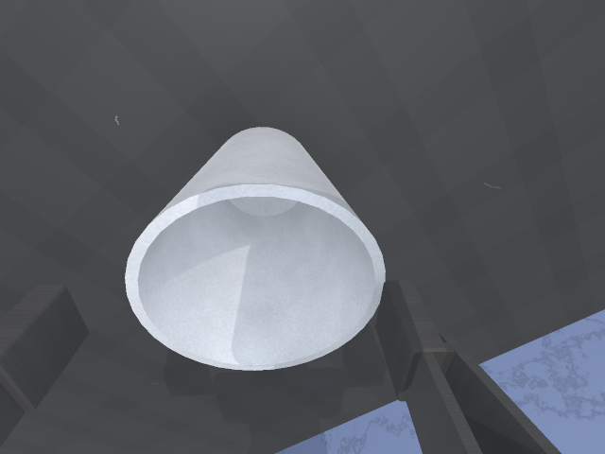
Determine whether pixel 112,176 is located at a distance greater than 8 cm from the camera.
Yes.
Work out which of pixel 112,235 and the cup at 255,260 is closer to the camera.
cup at 255,260
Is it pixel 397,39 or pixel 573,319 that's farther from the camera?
pixel 573,319
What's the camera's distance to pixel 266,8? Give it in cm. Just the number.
11.6
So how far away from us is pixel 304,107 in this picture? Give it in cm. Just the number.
13.8
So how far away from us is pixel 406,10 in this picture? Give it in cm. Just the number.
12.1
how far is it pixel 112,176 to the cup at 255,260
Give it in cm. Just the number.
8.2
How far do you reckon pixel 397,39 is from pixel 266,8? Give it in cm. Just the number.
5.5
